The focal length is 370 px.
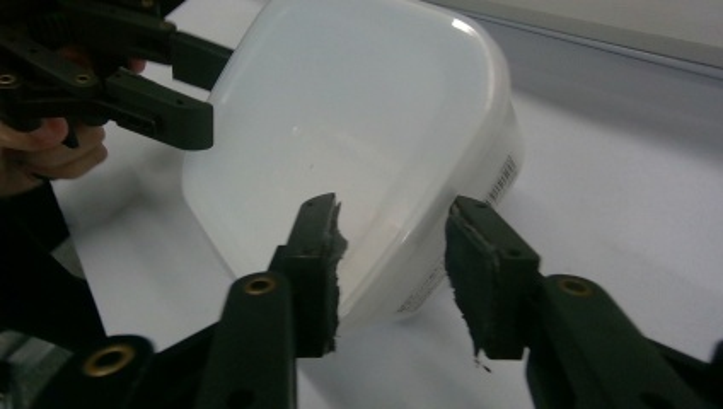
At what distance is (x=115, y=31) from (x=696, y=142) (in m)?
0.27

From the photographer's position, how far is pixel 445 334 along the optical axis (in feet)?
0.51

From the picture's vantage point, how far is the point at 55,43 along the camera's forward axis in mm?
179

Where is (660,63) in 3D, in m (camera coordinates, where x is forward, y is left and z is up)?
(0.177, -0.145, 0.068)

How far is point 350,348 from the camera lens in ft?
0.54

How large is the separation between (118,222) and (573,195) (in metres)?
0.28

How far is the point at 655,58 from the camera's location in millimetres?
178

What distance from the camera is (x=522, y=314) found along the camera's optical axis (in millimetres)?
73

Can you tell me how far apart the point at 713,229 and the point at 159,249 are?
279 millimetres

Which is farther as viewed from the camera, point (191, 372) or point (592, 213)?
point (592, 213)

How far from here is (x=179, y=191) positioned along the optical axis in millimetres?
256

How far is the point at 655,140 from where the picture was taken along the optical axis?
16.3 centimetres

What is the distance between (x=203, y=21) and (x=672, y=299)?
1.377 ft

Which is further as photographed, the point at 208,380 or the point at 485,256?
the point at 485,256

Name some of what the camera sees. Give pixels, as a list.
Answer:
- container [358, 128]
- small barcode label [505, 176]

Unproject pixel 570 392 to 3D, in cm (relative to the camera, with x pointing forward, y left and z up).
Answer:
(5.9, -3.4, -3.1)

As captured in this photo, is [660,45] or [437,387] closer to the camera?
[437,387]

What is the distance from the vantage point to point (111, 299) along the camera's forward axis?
8.98 inches
